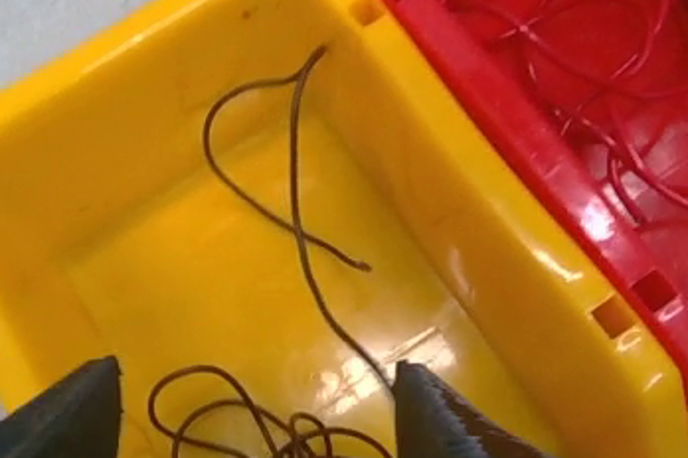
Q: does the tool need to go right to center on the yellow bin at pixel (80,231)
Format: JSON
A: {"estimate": false}
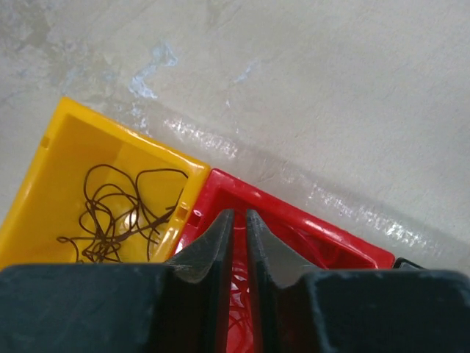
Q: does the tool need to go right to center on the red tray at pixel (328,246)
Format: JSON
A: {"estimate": true}
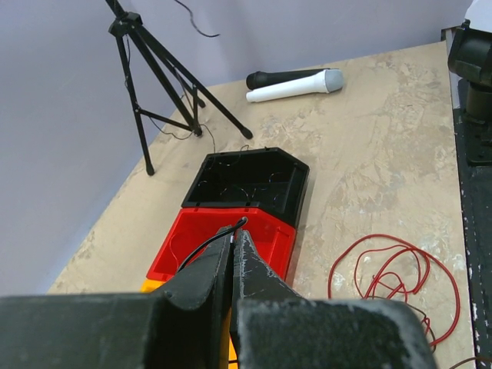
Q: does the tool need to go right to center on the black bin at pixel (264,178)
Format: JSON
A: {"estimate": true}
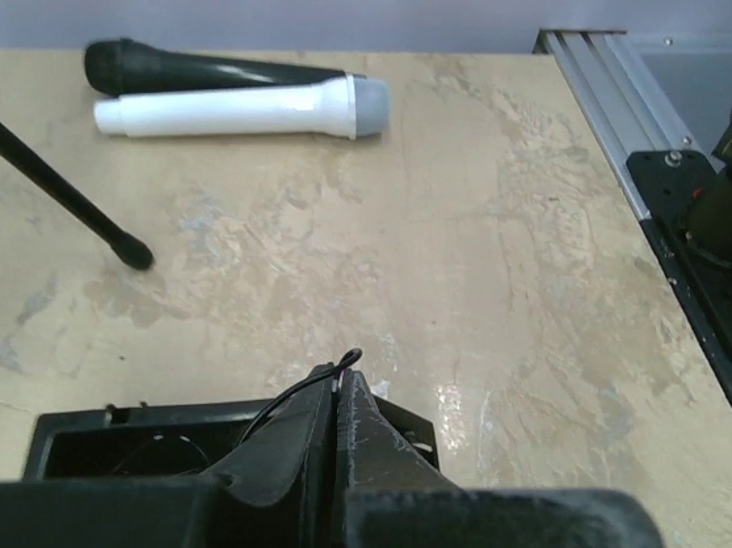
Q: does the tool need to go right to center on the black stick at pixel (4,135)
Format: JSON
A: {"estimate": false}
